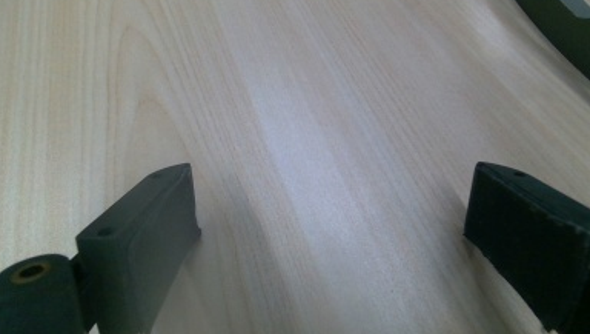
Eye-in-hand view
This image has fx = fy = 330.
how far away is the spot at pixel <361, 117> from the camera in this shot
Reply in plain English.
That's 12.3 centimeters.
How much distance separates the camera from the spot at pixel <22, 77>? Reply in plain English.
Roughly 13.8 centimeters.
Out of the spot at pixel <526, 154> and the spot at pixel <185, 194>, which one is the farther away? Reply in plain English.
The spot at pixel <526, 154> is more distant.
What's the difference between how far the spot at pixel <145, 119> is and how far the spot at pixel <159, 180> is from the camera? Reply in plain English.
The gap is 4.5 centimeters.
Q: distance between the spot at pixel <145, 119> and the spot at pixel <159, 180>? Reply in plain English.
I'd say 5.5 centimeters.
